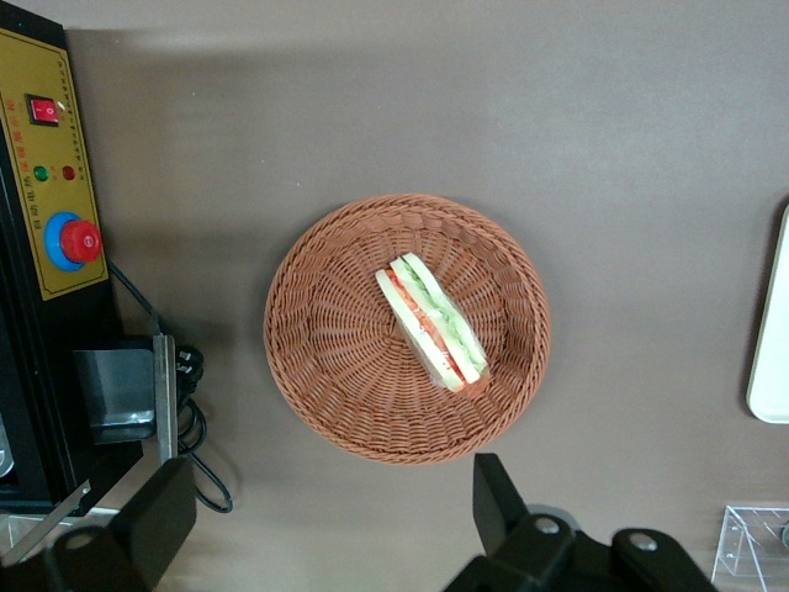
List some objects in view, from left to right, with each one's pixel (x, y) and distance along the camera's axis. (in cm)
- black yellow control box: [57, 300]; 45.7 cm
- brown wicker basket: [337, 352]; 54.1 cm
- wrapped sandwich: [437, 329]; 43.8 cm

